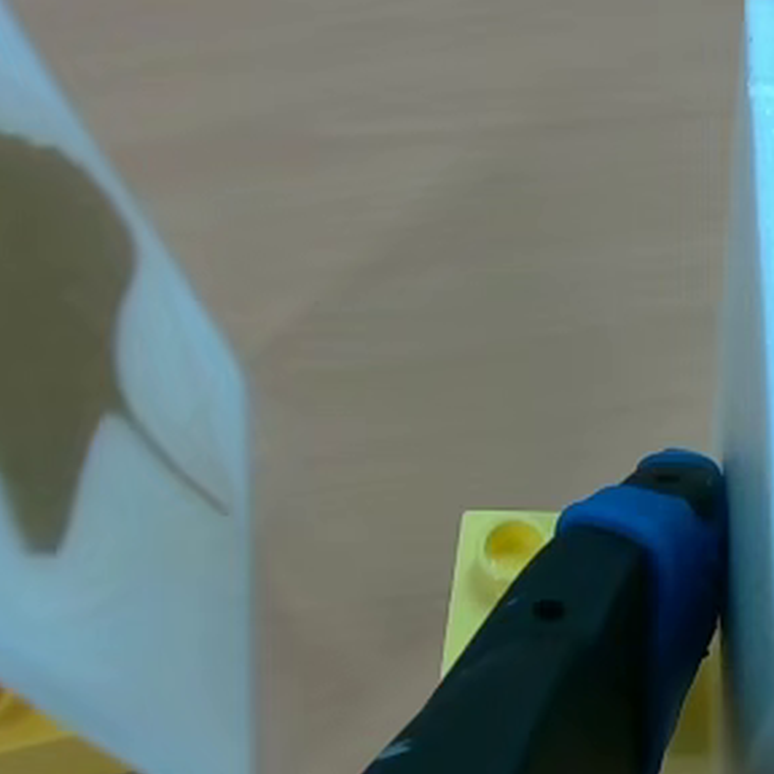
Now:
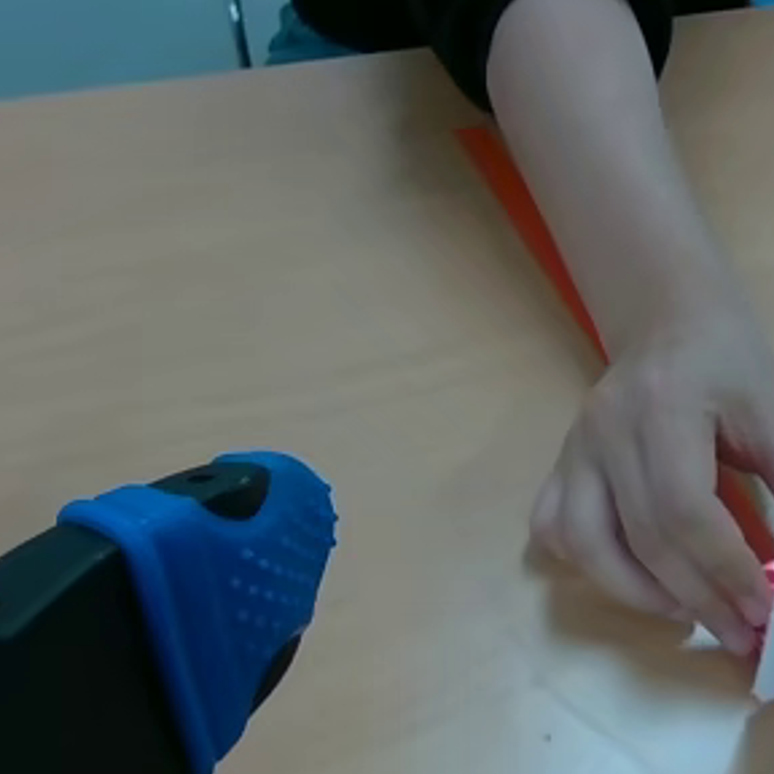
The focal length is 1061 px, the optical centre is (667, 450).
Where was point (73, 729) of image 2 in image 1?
on the gripper
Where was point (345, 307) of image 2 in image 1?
out of view
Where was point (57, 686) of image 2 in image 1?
on the gripper
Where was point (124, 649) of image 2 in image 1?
on the gripper
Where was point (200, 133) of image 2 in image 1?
out of view
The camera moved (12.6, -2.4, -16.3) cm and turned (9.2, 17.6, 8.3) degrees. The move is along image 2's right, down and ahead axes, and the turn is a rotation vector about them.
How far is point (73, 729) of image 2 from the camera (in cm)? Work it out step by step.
Match in image 1: it moves with the camera, so can't triangulate
Depth by eye ≈ 7.9 cm
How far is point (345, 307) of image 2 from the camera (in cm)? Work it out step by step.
Match in image 1: out of view, so can't triangulate
Depth by eye ≈ 47.0 cm
